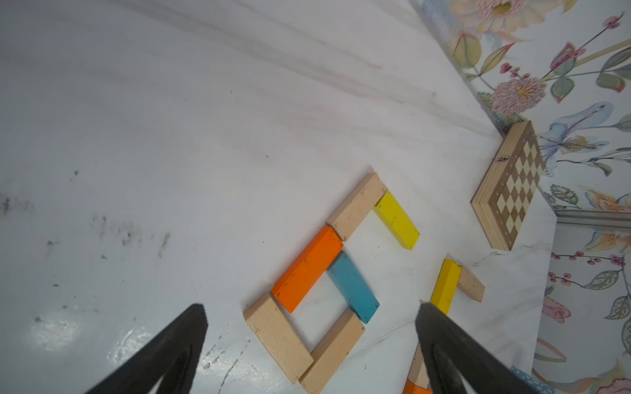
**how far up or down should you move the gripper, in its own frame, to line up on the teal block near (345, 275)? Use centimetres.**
10.7 cm down

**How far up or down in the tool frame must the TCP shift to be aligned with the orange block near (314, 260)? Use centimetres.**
8.0 cm down

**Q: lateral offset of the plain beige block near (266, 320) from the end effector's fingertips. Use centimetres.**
4.4 cm left

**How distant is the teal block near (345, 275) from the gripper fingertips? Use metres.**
0.168 m

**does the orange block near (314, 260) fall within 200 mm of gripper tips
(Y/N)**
Y

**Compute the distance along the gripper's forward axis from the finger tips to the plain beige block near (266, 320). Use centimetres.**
7.4 cm

